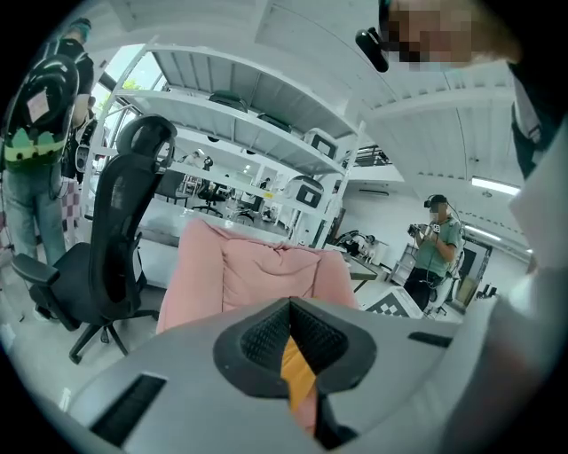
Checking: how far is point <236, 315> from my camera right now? 75 millimeters
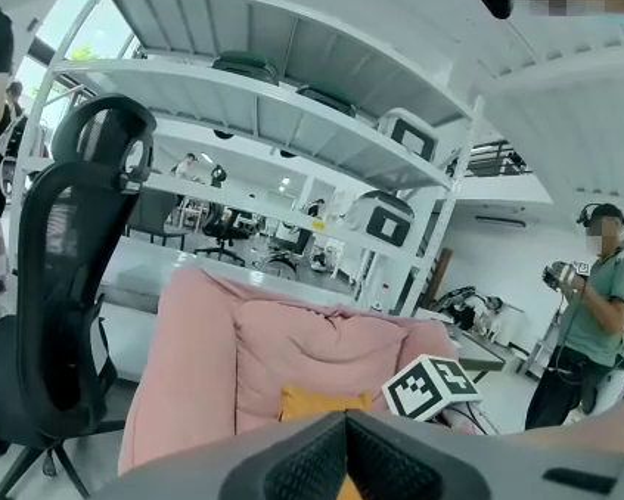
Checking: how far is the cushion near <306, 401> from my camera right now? 315 millimeters
